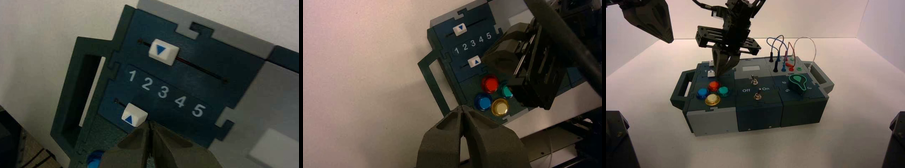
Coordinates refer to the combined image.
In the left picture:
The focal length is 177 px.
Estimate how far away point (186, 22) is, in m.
0.13
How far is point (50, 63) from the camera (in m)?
0.30
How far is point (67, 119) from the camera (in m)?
0.20
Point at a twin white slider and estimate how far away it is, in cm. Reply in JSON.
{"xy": [163, 51], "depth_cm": 12.2}
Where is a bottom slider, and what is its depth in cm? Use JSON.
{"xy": [134, 115], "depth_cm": 14.0}
